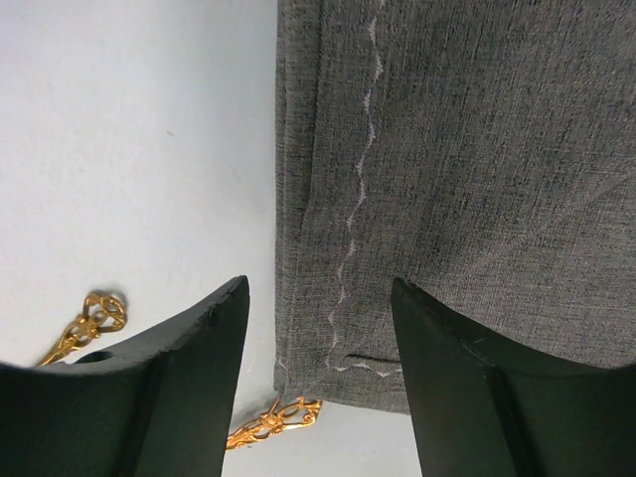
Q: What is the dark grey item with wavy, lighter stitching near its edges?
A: A cloth, perhaps a napkin
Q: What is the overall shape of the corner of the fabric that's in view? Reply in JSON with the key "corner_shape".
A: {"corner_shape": "roughly square"}
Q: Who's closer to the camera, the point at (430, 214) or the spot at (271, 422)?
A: The point at (430, 214) is closest.
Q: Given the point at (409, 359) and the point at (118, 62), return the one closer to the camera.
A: The point at (409, 359) is nearer the lens.
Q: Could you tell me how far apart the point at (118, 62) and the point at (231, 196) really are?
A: Approximately 7.2 cm.
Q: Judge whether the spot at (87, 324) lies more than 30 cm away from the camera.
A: no
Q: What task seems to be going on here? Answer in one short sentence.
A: The gripper seems to be handling or arranging a piece of fabric on a white surface.
